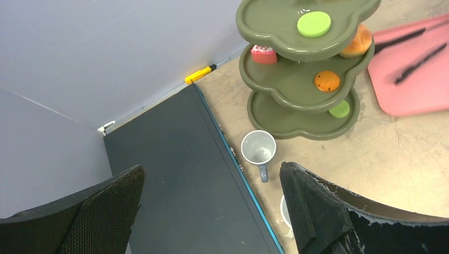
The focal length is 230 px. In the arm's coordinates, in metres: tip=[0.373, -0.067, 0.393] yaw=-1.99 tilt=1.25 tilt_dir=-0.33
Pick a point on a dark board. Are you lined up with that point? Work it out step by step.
Dark board: pixel (200, 215)
Spot straight below the gripper: (270, 208)
Gap right in the image ≈ -0.142 m
Gap up in the image ≈ -0.014 m
Image right, in the arm's axes = (cos(yaw), sin(yaw)) = (cos(-1.99), sin(-1.99)) = (-0.407, -0.913)
Image up, in the arm's axes = (-sin(yaw), cos(yaw)) = (0.913, -0.407)
Move = gap right × image right + gap up × image up = -0.142 × (-0.407, -0.913) + (-0.014) × (0.913, -0.407) = (0.045, 0.135) m
New position = tip + move = (0.373, -0.067) + (0.045, 0.135) = (0.418, 0.068) m
Length of the move = √(0.045² + 0.135²) = 0.142 m
Lined up (within 0.02 m)? 0.142 ≥ 0.02, so no
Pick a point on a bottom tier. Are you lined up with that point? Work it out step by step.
Bottom tier: pixel (287, 124)
Spot straight below the gripper: (270, 208)
Gap right in the image ≈ 0.054 m
Gap up in the image ≈ 0.185 m
Image right, in the arm's axes = (cos(yaw), sin(yaw)) = (cos(-1.99), sin(-1.99)) = (-0.407, -0.913)
Image up, in the arm's axes = (-sin(yaw), cos(yaw)) = (0.913, -0.407)
Move = gap right × image right + gap up × image up = 0.054 × (-0.407, -0.913) + 0.185 × (0.913, -0.407) = (0.147, -0.125) m
New position = tip + move = (0.373, -0.067) + (0.147, -0.125) = (0.520, -0.192) m
Length of the move = √(0.147² + (-0.125)²) = 0.193 m
Lined up (within 0.02 m)? 0.193 ≥ 0.02, so no
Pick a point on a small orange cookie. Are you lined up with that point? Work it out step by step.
Small orange cookie: pixel (326, 79)
Spot straight below the gripper: (270, 208)
Gap right in the image ≈ 0.126 m
Gap up in the image ≈ 0.199 m
Image right, in the arm's axes = (cos(yaw), sin(yaw)) = (cos(-1.99), sin(-1.99)) = (-0.407, -0.913)
Image up, in the arm's axes = (-sin(yaw), cos(yaw)) = (0.913, -0.407)
Move = gap right × image right + gap up × image up = 0.126 × (-0.407, -0.913) + 0.199 × (0.913, -0.407) = (0.130, -0.196) m
New position = tip + move = (0.373, -0.067) + (0.130, -0.196) = (0.503, -0.263) m
Length of the move = √(0.130² + (-0.196)²) = 0.235 m
Lined up (within 0.02 m)? 0.235 ≥ 0.02, so no
